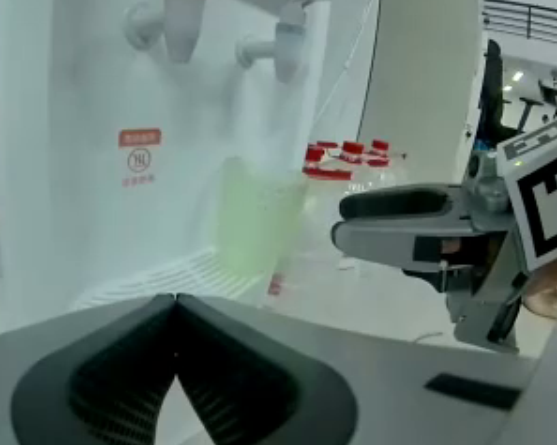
**If I drew a straight line from the spot at pixel 175,59 to the spot at pixel 267,329, how long would it be, in millimeters? Just the number.**
133

**I'm trying to tell which is farther from the camera, the spot at pixel 250,331 or the spot at pixel 359,81.**
spot at pixel 359,81

**i need the depth for the spot at pixel 394,209
I need it in millimeters. Just the number.**
225

**Estimate depth: the spot at pixel 353,61. I need it in millimeters. Just the number.**
1206

**So how far away from us is the spot at pixel 175,59 in this picture, in millimeters? Just the number.**
126

**how far away is the spot at pixel 394,209 from the spot at pixel 359,81
I need it in millimeters. Just the number.**
1201

**Measure the spot at pixel 250,331 to the spot at pixel 134,102, straight line. I need it in millimeters. Just the number.**
150

